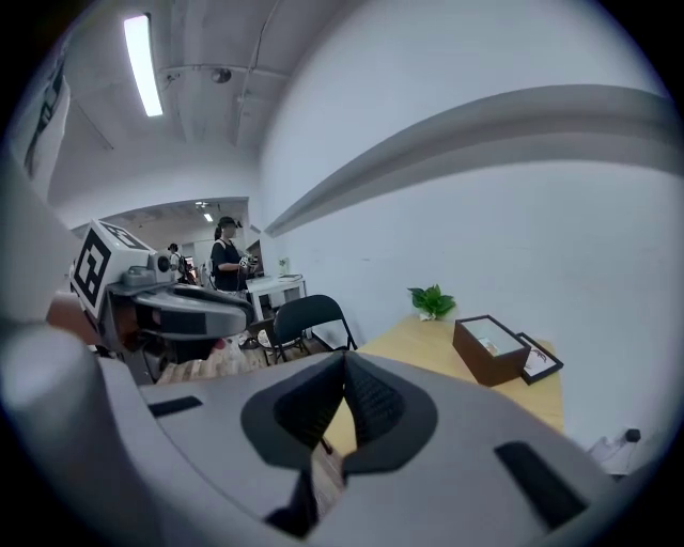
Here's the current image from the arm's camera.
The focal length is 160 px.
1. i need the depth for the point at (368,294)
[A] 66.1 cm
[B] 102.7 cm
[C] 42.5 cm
[B]
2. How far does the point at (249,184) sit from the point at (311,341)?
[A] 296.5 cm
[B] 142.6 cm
[A]
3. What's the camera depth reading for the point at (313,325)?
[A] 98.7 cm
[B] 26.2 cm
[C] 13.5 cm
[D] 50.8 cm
[A]
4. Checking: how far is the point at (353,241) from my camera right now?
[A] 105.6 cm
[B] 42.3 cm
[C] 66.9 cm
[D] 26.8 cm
[A]
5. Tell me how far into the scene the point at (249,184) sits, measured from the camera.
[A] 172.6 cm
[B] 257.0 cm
[B]
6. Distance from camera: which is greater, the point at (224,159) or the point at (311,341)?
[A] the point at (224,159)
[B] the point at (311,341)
[A]
